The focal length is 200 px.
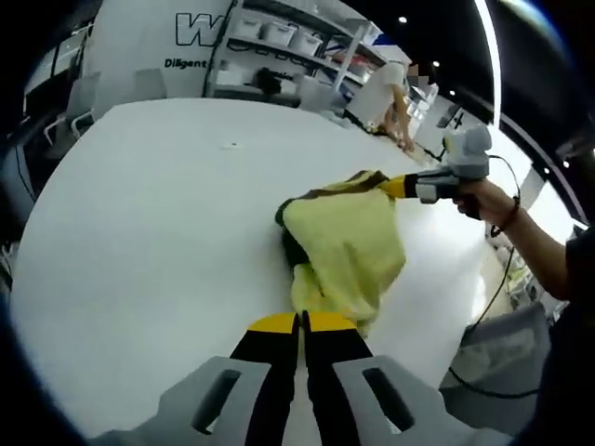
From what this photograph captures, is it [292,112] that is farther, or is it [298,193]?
[292,112]

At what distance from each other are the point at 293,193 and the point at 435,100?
5656 mm

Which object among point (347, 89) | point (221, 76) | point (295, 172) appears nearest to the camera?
point (295, 172)

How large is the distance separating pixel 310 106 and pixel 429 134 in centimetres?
350.6

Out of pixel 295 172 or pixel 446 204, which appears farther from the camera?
pixel 446 204

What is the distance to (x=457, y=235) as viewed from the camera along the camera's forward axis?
51.2cm

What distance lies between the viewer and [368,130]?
1.222 m

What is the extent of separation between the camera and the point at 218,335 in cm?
14.2

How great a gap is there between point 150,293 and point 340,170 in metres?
0.481

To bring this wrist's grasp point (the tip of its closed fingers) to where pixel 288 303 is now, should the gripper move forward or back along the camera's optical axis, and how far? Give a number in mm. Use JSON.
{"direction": "forward", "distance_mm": 67}

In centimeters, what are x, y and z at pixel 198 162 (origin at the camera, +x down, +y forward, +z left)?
(-11.2, 31.9, 19.3)

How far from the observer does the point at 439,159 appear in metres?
1.685

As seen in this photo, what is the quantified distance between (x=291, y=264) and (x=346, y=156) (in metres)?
0.490

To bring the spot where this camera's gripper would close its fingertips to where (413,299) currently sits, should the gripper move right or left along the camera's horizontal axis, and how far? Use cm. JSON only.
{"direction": "right", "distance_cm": 17.1}

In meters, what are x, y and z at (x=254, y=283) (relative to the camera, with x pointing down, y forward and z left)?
(0.064, 0.194, 0.050)

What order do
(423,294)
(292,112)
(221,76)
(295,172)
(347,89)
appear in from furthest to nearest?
(347,89), (221,76), (292,112), (295,172), (423,294)

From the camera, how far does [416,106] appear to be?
10.896 feet

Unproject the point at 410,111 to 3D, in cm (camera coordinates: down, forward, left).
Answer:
(-243.8, 332.9, -236.9)

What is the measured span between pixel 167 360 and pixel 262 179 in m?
0.307

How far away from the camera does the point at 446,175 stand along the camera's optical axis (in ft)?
0.769

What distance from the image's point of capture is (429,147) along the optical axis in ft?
12.754

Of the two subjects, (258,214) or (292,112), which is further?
(292,112)

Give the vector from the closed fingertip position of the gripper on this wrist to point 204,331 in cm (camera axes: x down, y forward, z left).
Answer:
(4.6, 1.6, 8.3)

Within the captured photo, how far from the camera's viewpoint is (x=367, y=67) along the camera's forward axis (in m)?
2.267

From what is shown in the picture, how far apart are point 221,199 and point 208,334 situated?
0.619 ft

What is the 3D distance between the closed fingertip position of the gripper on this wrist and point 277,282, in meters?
0.085

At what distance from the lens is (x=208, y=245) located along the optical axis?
207 mm
